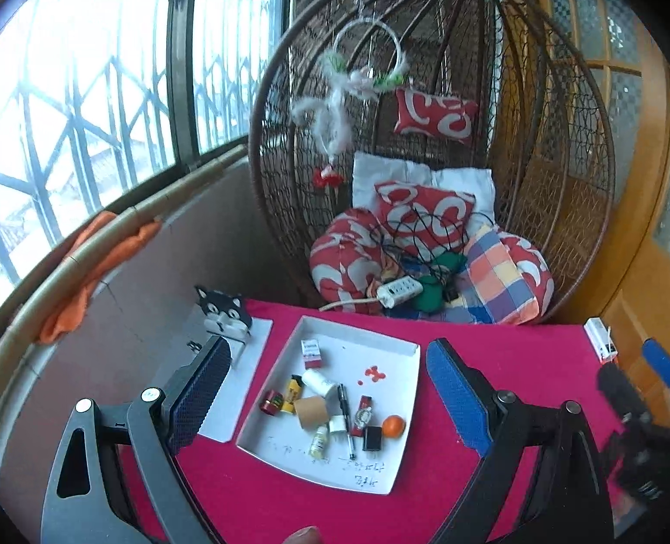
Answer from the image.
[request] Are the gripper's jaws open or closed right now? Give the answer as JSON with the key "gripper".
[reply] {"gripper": "open"}
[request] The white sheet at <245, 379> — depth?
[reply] Approximately 18.0 in.
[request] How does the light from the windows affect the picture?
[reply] The daylight is so bright that the view through the windows looks washed out.
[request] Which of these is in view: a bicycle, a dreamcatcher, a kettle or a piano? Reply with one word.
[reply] Dreamcatcher
